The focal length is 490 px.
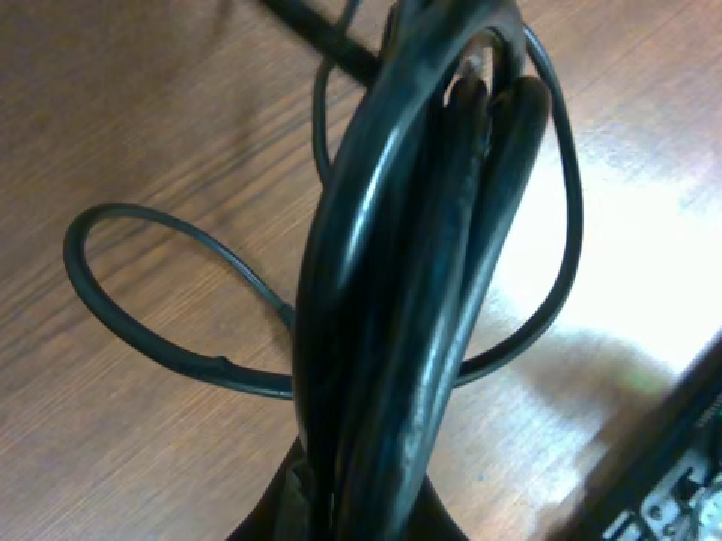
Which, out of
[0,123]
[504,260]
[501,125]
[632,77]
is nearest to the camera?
[501,125]

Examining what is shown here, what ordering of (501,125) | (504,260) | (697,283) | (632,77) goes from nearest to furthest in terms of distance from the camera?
1. (501,125)
2. (504,260)
3. (632,77)
4. (697,283)

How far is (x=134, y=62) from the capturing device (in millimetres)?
245

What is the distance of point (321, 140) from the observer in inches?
10.81

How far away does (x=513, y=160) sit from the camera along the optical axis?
6.4 centimetres

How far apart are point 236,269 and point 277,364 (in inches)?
2.30

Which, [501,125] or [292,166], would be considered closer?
[501,125]

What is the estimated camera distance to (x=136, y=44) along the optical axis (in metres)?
0.245

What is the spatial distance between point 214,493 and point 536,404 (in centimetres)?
21.5

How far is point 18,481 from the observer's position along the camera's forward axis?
9.52 inches

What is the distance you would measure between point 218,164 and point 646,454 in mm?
366

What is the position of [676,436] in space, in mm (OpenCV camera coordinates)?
(236, 125, 361)

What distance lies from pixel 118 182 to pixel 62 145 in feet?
0.099

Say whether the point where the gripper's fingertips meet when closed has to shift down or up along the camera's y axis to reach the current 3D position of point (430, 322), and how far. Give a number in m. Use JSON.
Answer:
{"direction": "up", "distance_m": 0.028}

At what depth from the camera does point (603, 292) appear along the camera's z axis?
1.133 feet

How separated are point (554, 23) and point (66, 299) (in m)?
0.334

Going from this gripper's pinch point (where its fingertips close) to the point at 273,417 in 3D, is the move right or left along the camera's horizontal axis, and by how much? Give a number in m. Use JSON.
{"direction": "left", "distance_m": 0.050}

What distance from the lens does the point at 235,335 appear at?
0.269 metres

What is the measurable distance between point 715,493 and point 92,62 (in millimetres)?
485

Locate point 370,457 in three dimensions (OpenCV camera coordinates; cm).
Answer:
(0.1, 2.1, 5.6)

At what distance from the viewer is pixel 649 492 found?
13.36 inches

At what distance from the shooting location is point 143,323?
0.254 meters

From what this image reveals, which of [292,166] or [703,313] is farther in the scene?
[703,313]

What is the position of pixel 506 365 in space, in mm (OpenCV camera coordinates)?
(97, 64, 325)

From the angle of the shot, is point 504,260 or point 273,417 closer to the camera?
point 273,417

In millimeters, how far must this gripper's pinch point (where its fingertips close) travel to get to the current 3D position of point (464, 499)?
265

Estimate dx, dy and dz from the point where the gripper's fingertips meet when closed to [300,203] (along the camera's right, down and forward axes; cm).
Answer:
(-3.4, -7.1, 18.0)
